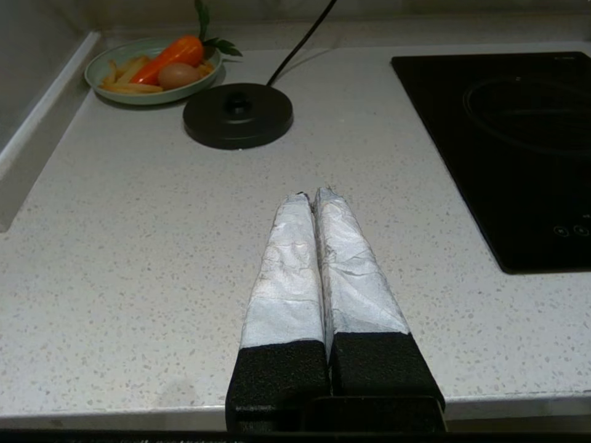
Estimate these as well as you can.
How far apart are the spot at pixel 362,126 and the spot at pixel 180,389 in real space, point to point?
My estimate is 36.7 centimeters.
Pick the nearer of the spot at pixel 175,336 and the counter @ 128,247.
Looks like the spot at pixel 175,336.
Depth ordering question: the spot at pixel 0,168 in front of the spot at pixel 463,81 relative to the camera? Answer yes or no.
yes
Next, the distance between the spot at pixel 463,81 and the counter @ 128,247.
Close to 50.3 centimeters.
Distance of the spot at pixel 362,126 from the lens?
About 50.3 centimeters from the camera.
